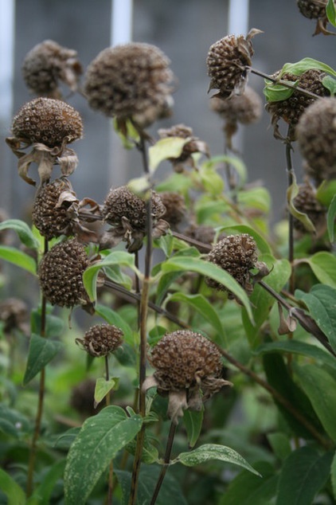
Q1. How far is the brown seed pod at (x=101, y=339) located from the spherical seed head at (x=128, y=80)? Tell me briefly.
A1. Straight line: 11.5 cm.

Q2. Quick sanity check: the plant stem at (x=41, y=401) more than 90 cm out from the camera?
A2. no

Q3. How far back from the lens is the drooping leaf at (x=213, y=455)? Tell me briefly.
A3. 38.1 cm.

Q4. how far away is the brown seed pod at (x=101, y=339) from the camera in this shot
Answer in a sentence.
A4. Its depth is about 40.8 cm.

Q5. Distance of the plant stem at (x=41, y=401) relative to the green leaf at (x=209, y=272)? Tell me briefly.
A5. ~16.8 cm

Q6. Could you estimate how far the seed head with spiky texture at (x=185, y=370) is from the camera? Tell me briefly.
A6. About 36.0 cm.

